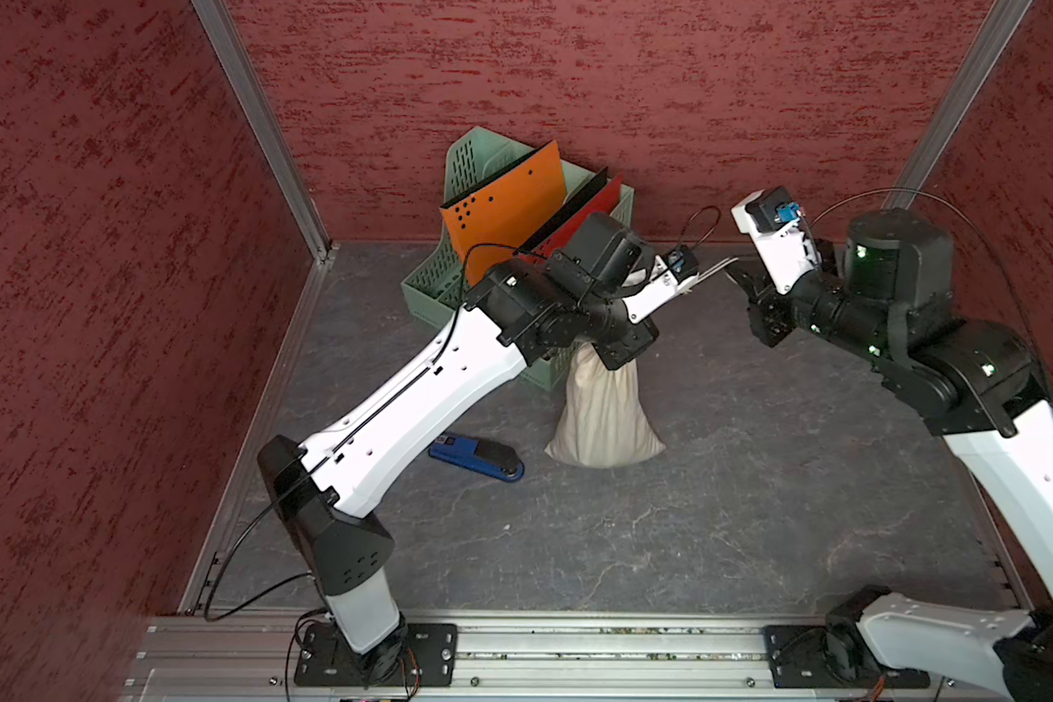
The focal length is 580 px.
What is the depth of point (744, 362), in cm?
105.3
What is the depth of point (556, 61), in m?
0.949
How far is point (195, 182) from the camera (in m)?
0.858
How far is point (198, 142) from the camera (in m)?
0.867
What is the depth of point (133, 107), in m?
0.740
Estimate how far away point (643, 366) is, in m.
1.052
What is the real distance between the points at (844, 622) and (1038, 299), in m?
0.548
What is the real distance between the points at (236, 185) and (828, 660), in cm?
112.1
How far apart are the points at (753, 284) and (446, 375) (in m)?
0.337
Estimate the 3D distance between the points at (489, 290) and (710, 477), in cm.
59.4
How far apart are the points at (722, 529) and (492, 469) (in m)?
0.362
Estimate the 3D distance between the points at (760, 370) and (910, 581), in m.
0.377
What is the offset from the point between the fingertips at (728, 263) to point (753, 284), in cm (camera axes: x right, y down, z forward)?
2.0, 2.4, -2.4
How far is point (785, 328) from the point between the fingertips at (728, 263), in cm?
10.5
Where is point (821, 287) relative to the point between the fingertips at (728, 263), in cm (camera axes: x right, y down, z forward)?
5.0, 2.9, -11.8
